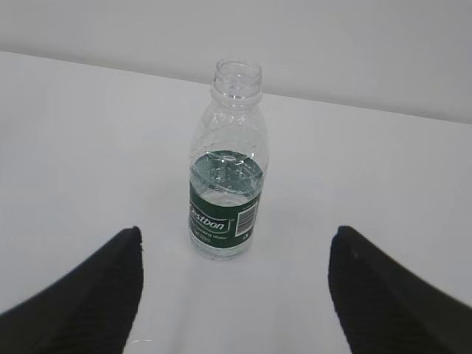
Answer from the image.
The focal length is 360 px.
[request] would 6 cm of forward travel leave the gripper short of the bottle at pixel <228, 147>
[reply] yep
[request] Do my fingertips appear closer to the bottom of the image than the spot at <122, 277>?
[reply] nope
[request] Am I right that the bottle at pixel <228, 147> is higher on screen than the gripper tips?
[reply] yep
